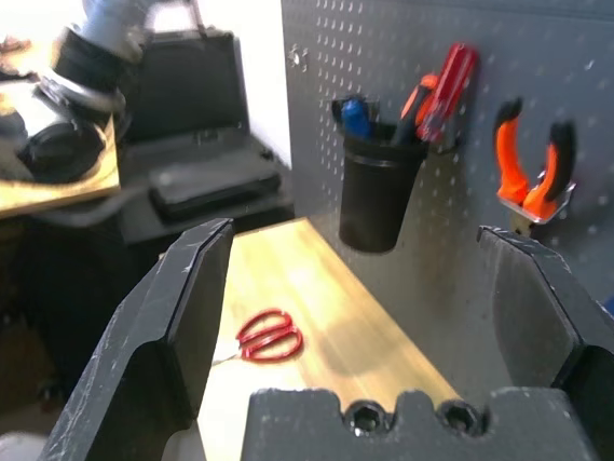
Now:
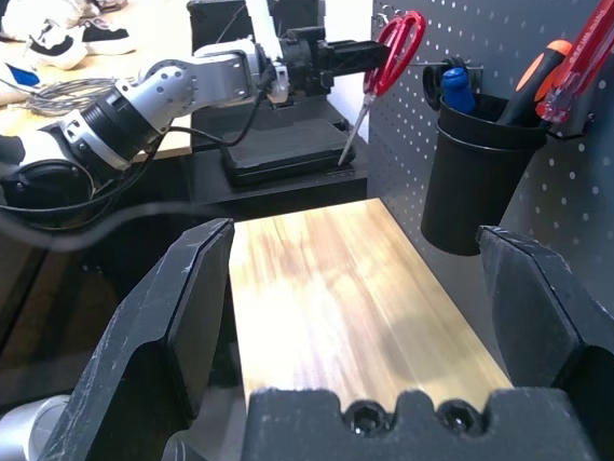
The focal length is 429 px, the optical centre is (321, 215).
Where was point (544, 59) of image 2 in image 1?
[419, 92]
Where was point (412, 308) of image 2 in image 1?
[343, 312]
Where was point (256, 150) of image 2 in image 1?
[184, 185]
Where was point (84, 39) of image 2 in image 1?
out of view
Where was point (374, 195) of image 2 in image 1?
[302, 216]
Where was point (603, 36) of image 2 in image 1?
[456, 74]
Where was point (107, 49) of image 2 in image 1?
[18, 94]
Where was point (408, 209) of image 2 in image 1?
[332, 226]
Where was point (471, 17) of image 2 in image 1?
[364, 59]
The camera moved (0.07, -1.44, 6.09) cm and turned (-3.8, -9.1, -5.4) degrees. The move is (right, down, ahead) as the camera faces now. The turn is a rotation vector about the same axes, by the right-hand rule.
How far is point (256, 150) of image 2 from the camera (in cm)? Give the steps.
Same point in image 1: (184, 185)
Lens distortion: small
With the camera's turn undone = (184, 185) rotated by (3.8, 9.1, 5.4) degrees = (260, 149)
Disparity in x = 260 − 256 = 4 px, too small to triangulate
Depth by eye ≈ 110.1 cm
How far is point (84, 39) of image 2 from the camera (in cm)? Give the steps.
Same point in image 1: out of view, so can't triangulate
Depth by eye ≈ 129.5 cm
